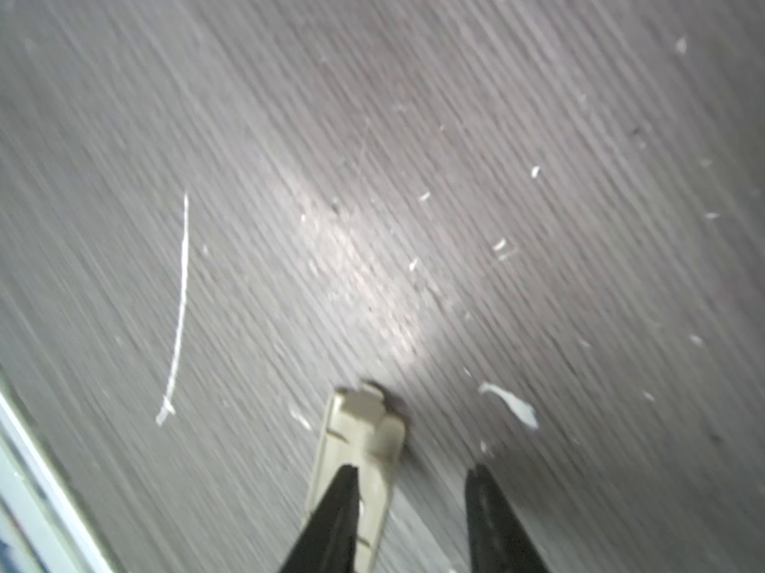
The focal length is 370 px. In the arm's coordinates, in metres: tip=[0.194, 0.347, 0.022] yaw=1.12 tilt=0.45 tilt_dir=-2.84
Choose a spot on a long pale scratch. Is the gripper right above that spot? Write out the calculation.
Long pale scratch: at (181, 309)
Where the gripper would land: (420, 459)
Gap right in the image ≈ -0.080 m
Gap up in the image ≈ 0.035 m
Image right, in the arm's axes = (cos(yaw), sin(yaw)) = (cos(1.12), sin(1.12)) = (0.436, 0.900)
Image up, in the arm's axes = (-sin(yaw), cos(yaw)) = (-0.900, 0.436)
Move = gap right · image right + gap up · image up = -0.080 · (0.436, 0.900) + 0.035 · (-0.900, 0.436) = (-0.066, -0.057) m
New position = tip + move = (0.194, 0.347) + (-0.066, -0.057) = (0.128, 0.290) m
Length of the move = √((-0.066)² + (-0.057)²) = 0.087 m
Lined up (within 0.02 m)? 0.087 ≥ 0.02, so no
